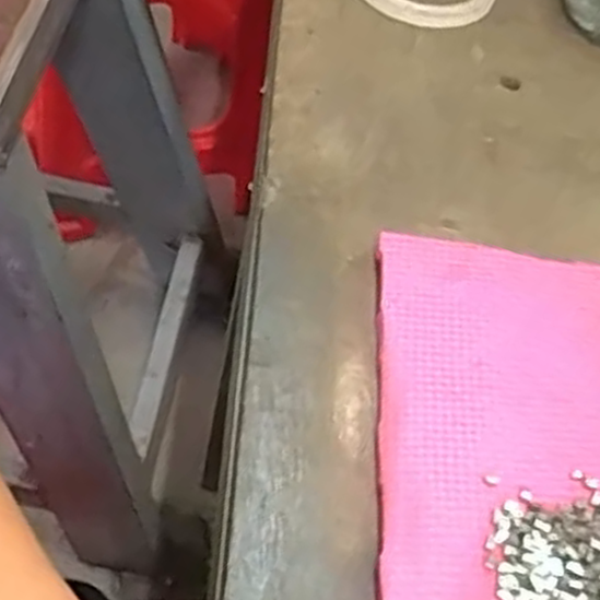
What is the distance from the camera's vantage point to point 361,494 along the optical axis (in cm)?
34.7

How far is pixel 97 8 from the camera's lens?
28.87 inches

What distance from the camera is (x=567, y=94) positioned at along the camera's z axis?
48.9 cm

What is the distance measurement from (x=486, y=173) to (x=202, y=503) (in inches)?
28.12

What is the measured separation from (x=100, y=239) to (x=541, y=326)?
944 millimetres

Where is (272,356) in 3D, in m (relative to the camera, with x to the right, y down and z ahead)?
(-0.012, 0.025, 0.373)

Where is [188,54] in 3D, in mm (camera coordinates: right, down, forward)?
(-196, -433, 1449)

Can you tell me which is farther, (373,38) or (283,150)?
(373,38)

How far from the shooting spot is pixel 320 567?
1.071 feet

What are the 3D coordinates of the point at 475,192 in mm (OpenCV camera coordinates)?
(94, -57, 447)

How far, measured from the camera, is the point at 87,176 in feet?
3.420

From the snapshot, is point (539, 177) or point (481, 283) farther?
point (539, 177)

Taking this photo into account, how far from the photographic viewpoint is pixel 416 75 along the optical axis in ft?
1.599

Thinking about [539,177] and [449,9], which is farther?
[449,9]

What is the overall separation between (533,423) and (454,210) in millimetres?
128

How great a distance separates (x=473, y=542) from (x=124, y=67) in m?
0.610

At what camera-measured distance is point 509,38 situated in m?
0.518

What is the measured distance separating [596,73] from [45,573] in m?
0.412

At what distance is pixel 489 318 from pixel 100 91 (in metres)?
0.571

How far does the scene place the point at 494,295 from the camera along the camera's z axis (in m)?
0.392

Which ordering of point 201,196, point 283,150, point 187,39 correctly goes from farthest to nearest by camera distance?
point 187,39
point 201,196
point 283,150

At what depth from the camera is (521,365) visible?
1.230 feet

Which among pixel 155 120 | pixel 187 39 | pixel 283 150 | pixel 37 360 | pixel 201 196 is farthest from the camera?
pixel 187 39
